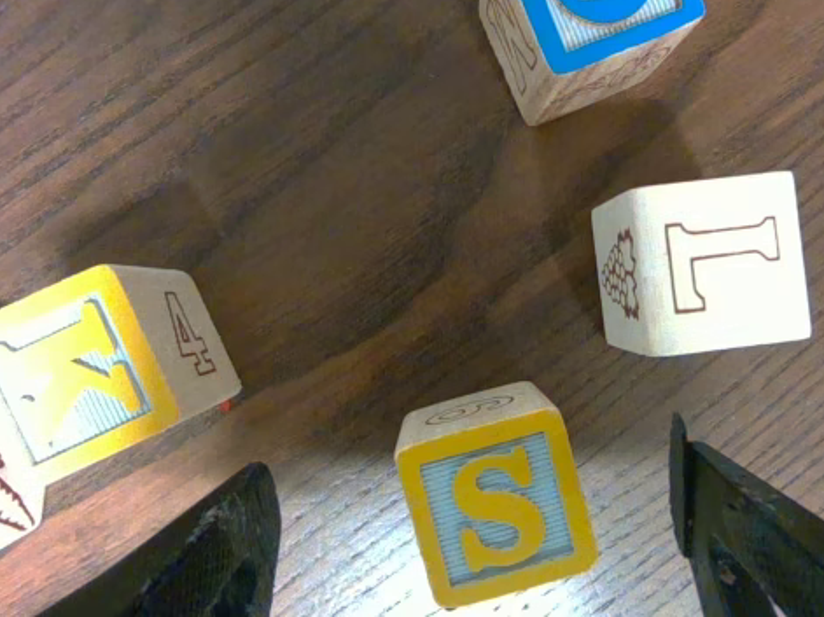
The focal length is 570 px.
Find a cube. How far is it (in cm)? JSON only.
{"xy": [93, 362], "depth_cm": 9.5}
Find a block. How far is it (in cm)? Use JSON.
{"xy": [481, 450], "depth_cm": 9.8}
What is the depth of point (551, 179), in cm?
12.9
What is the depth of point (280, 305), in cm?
12.6
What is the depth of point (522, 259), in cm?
12.9
